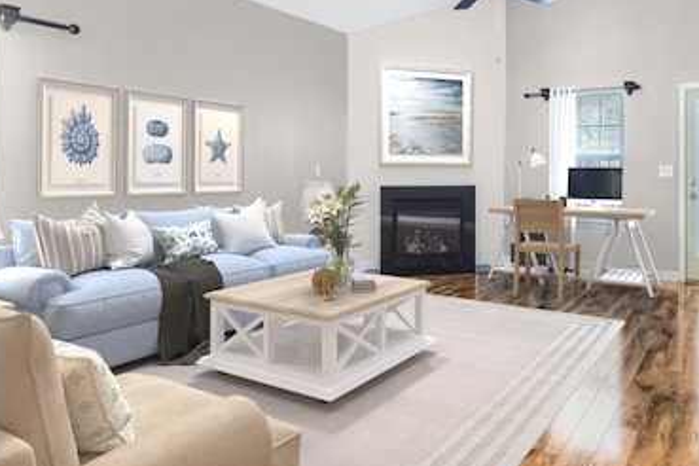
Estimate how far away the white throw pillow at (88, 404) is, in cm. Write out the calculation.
Edge pixels: (69, 342), (96, 455)
Actual span ≈ 26.8 cm
Span in pixels = sqrt((96 - 69)^2 + (455 - 342)^2) = 116 px
Focal length ≈ 530 px
Distance from the camera = focal length * actual span / span in pixels = 530 * 26.8 / 116 = 122.4 cm
